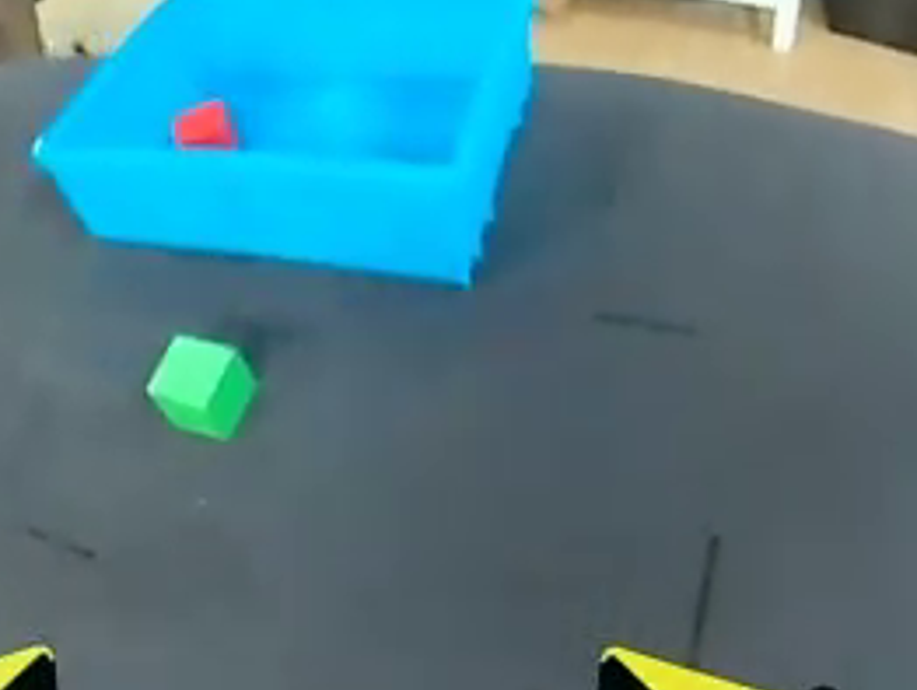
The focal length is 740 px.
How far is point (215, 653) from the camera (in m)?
0.27
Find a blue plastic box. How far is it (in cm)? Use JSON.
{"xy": [372, 89], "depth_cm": 41.2}
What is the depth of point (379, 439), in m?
0.30
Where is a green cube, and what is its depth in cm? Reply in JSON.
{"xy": [201, 387], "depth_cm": 29.8}
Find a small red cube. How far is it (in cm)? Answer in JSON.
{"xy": [201, 131], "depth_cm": 37.8}
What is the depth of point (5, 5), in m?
1.25
